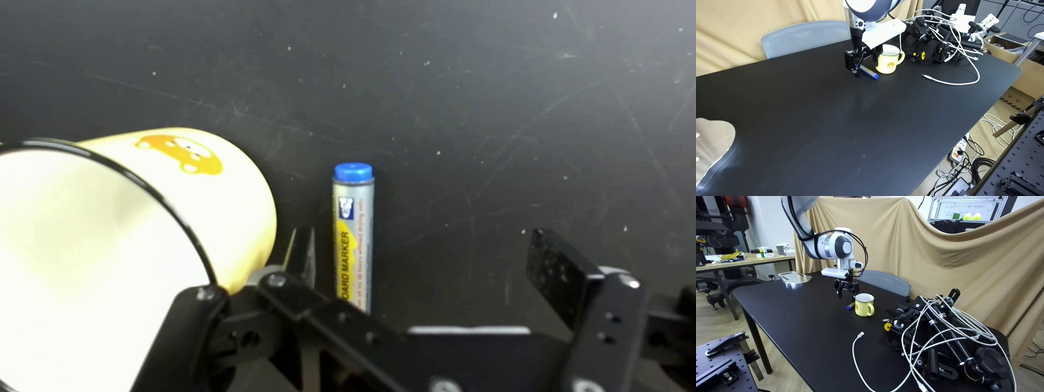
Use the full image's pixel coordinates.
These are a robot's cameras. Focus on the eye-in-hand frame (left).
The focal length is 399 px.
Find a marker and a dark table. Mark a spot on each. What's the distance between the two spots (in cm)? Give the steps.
Marker: pixel (354, 233), depth ≈ 17.9 cm
Dark table: pixel (463, 125), depth ≈ 18.0 cm
Offset in the image plane ≈ 6.9 cm
Depth offset = 18.0 - 17.9 = 0.1 cm
Distance = sqrt(offset in the image plane^2 + depth offset^2) = sqrt(6.9^2 + 0.1^2) = 6.9 cm
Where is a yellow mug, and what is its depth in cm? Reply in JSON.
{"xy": [238, 196], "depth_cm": 16.4}
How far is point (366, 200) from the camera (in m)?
0.176
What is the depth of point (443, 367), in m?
0.075
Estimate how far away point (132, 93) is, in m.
0.190
